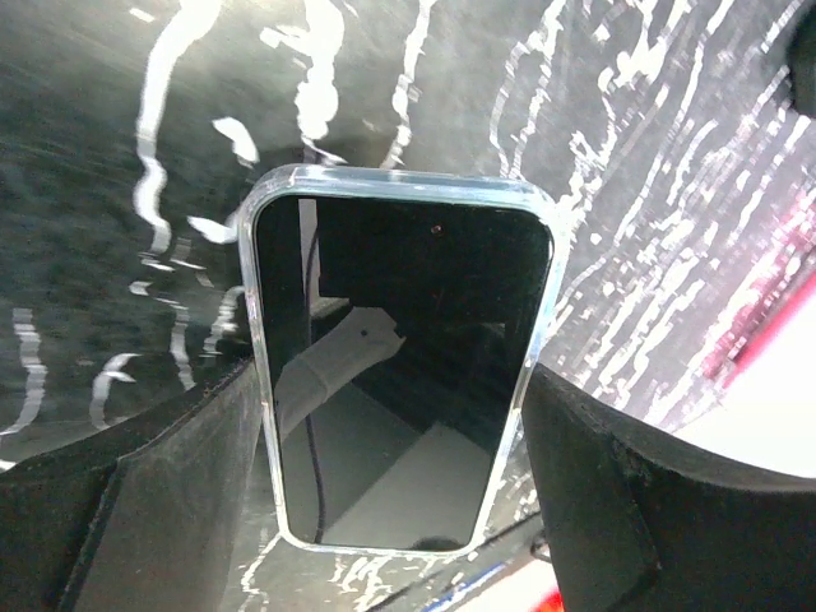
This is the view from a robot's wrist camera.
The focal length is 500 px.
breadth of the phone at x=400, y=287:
7.4 cm
